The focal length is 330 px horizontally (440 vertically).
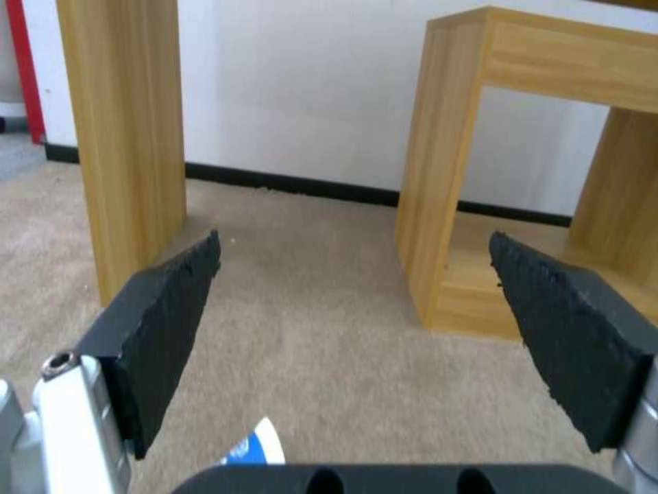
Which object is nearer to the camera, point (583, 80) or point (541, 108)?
point (583, 80)

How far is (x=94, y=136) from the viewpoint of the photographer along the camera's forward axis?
57.1 cm

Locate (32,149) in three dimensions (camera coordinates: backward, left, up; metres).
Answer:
(-1.272, 1.145, 0.282)

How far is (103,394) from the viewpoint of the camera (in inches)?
2.72

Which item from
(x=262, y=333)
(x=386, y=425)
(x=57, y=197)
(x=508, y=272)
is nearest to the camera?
(x=508, y=272)

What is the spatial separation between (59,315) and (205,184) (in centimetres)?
64.7

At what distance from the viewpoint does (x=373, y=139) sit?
1.23 metres

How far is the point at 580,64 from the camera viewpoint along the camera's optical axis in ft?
1.92

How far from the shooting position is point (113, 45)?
0.60m

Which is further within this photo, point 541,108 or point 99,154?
point 541,108

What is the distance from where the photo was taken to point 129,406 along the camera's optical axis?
73 millimetres

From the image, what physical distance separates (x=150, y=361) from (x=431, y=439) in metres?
0.54

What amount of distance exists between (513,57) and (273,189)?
871mm

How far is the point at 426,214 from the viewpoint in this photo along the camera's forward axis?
2.517ft

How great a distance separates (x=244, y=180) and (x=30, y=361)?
79.3cm

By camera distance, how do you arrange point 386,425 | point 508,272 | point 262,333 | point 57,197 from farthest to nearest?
point 57,197 > point 262,333 > point 386,425 > point 508,272

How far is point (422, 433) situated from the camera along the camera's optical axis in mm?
540

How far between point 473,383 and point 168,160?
2.691 ft

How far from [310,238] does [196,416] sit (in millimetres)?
558

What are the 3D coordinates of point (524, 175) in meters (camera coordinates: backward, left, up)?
(-1.272, -0.739, 0.206)

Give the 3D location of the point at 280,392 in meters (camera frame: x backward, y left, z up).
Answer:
(-0.566, 0.085, -0.184)

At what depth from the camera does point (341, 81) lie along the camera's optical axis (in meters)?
1.18

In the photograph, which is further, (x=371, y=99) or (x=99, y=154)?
(x=371, y=99)
